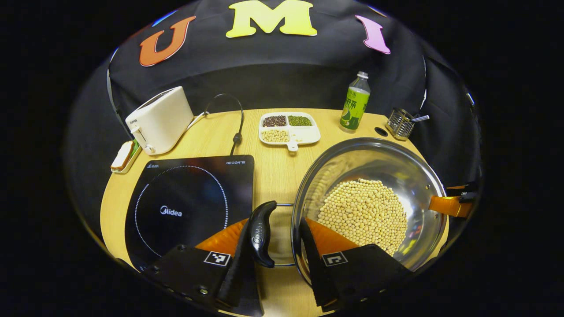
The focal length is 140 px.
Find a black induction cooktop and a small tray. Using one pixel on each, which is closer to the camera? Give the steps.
Black induction cooktop: pixel (192, 192), depth ≈ 17.9 cm
Small tray: pixel (304, 134), depth ≈ 33.7 cm
Depths: 17.9 < 33.7
Closer: black induction cooktop
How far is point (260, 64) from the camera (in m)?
0.389
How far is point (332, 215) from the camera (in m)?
0.173
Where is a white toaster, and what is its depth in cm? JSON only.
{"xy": [163, 117], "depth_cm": 25.1}
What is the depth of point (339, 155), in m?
0.168
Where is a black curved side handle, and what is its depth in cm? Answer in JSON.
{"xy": [259, 226], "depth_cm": 11.2}
